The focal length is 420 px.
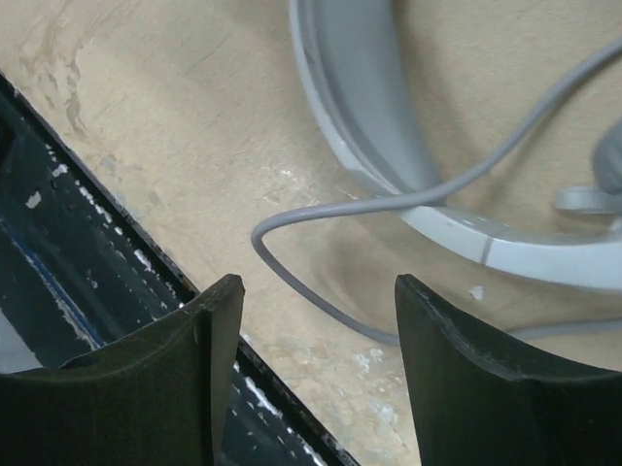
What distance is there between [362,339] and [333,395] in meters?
0.03

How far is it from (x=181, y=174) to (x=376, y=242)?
10.5 centimetres

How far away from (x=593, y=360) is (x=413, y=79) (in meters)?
0.12

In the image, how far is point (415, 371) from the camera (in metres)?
0.11

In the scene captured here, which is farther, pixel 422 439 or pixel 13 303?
pixel 13 303

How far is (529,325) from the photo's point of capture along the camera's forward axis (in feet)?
0.52

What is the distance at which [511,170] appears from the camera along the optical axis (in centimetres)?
15.4

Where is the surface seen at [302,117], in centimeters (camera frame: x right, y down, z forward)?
(-0.3, -5.0, 18.4)

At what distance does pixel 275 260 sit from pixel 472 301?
8.8 cm

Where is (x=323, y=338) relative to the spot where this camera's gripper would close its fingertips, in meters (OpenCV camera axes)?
(0.003, 0.031, 0.043)

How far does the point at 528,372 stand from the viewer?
64 mm

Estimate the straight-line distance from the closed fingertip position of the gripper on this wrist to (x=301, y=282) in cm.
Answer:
4.5

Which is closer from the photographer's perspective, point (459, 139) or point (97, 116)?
point (459, 139)

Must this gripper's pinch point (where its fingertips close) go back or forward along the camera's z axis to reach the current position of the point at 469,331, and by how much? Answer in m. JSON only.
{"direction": "back", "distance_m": 0.059}

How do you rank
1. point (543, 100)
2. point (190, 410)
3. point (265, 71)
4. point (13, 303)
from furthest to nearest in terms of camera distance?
point (13, 303) → point (265, 71) → point (543, 100) → point (190, 410)

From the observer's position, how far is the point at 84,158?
239 millimetres

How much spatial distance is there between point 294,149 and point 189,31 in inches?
3.11

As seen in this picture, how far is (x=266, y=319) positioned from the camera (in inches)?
8.02

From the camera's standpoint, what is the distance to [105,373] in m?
0.06

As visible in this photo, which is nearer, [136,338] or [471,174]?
[136,338]

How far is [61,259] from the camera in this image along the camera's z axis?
0.816 feet

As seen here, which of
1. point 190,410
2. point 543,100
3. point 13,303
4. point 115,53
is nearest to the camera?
point 190,410

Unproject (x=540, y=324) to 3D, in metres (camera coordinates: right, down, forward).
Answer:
(0.087, 0.035, 0.156)

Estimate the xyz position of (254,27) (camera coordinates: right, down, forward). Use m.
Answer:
(-0.025, -0.091, 0.188)

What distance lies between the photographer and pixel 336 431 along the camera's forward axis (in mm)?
196

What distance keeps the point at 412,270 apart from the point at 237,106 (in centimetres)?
10.8

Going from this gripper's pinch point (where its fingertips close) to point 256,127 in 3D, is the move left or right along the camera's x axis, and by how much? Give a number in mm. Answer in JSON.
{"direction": "left", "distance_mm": 28}
